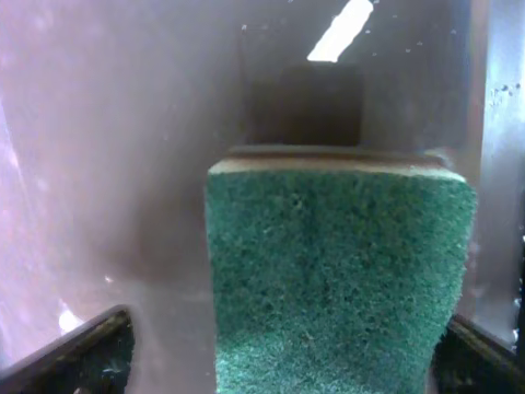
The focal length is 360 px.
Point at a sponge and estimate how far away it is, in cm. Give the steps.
Position in the image: (340, 229)
Edge pixels: (212, 274), (462, 274)
Size in pixels = 462 − 212 = 250 px
True size ≈ 5.2 cm
Depth = focal length × true size ÷ size in pixels = 360 × 5.2 ÷ 250 = 7.5 cm
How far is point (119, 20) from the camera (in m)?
0.094
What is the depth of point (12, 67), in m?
0.098
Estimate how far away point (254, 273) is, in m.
0.074
